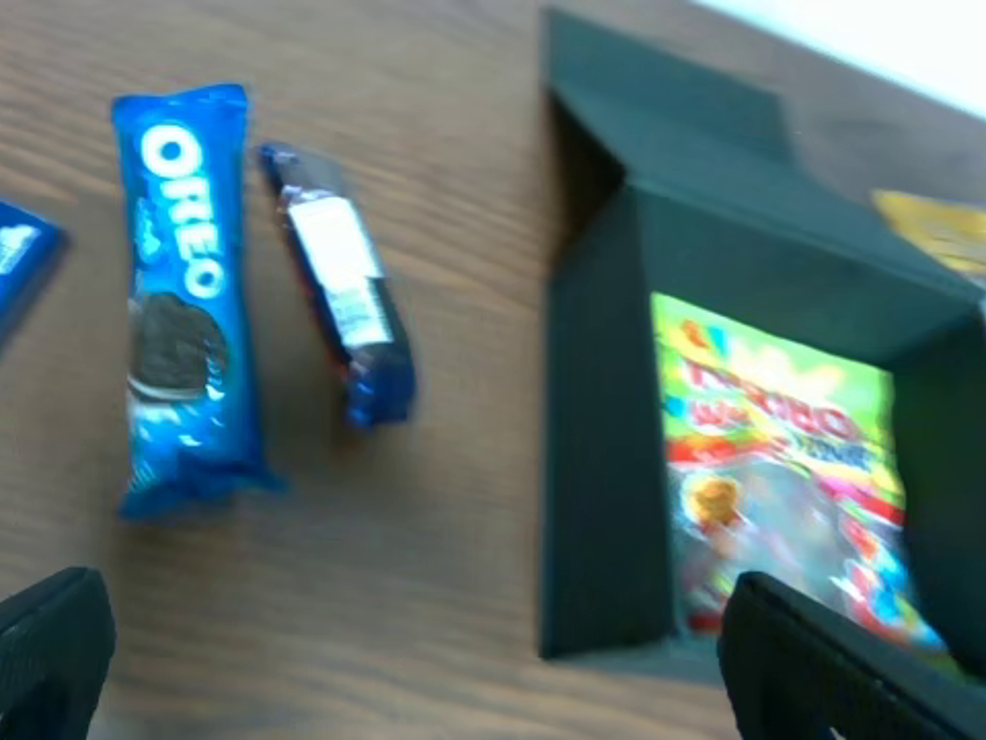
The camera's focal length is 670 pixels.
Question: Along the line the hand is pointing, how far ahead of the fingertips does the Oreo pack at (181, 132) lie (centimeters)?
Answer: Around 21.2 cm to go.

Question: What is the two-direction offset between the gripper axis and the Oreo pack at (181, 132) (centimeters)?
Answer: Shift 9.3 cm left and 4.0 cm up.

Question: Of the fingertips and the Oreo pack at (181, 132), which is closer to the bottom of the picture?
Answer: The fingertips are closer to the bottom edge than the Oreo pack at (181, 132).

